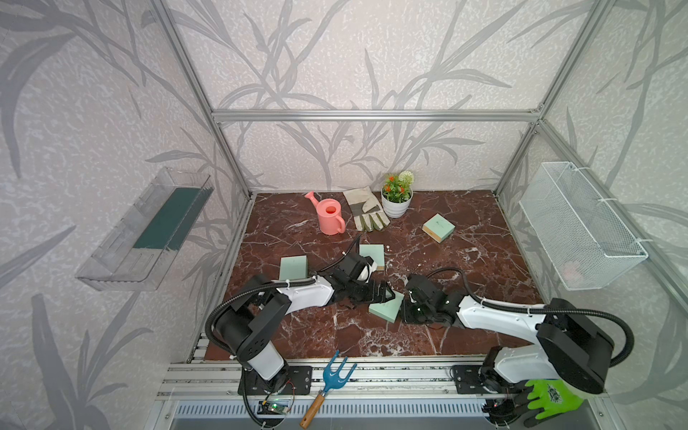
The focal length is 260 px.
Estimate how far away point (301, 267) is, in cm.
95.3
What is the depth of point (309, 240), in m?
1.06
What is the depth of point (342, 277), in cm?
71.6
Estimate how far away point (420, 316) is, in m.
0.74
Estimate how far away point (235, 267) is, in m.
0.99
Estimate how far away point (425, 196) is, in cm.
122.3
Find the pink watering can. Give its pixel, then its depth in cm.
(331, 222), 102.3 cm
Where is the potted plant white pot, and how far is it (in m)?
(397, 192), 1.023 m
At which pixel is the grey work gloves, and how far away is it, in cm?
(368, 216), 112.9 cm
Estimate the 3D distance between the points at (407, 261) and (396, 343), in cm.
30.1
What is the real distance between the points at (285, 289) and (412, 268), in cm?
58.1
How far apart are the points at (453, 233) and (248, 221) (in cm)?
86.7
